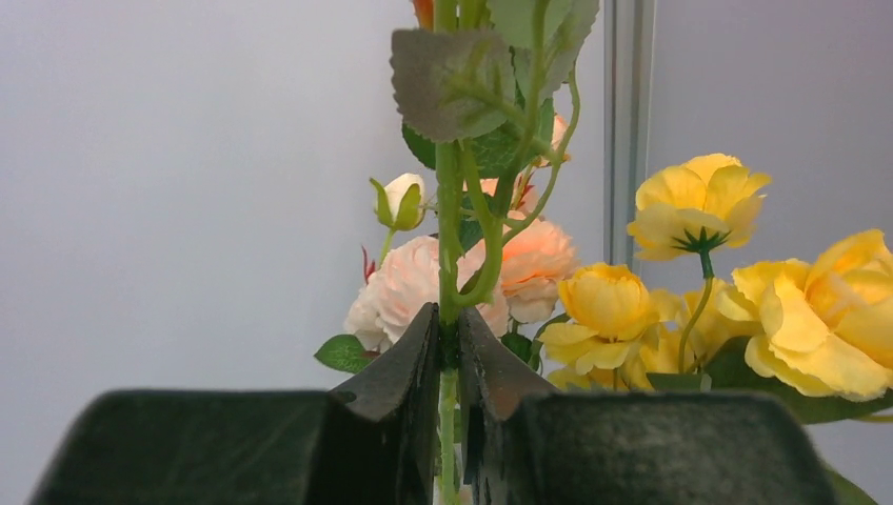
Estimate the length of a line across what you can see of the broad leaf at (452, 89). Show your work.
Real size ≈ 2.1 cm
Edges: (452, 33), (452, 140)
Size in the image = 140 - 33 = 107 px
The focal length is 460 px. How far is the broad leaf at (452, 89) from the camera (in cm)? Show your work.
Distance = focal length * real size / size in the image = 460 * 2.1 / 107 = 9.0 cm
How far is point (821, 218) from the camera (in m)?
0.31
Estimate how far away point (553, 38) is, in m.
0.10
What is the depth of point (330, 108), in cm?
39.3
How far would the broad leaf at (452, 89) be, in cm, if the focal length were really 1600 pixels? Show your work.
Distance = focal length * real size / size in the image = 1600 * 2.1 / 107 = 31.4 cm
